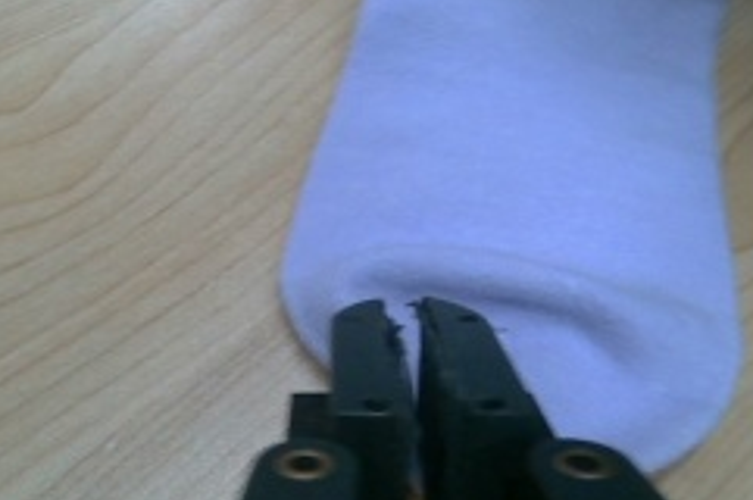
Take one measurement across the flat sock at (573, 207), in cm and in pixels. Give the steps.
Actual size ≈ 8.4 cm
Endpoints: (298, 207), (723, 207)
Apparent size = 723 − 298 = 425 px
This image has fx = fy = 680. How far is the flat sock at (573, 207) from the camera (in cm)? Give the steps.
Depth = focal length × actual size ÷ apparent size = 680 × 8.4 ÷ 425 = 13.4 cm
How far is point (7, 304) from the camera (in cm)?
11.8
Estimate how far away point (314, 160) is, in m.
0.134
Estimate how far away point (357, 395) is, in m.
0.077
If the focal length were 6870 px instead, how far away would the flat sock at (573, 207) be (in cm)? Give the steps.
Depth = focal length × actual size ÷ apparent size = 6870 × 8.4 ÷ 425 = 135.8 cm
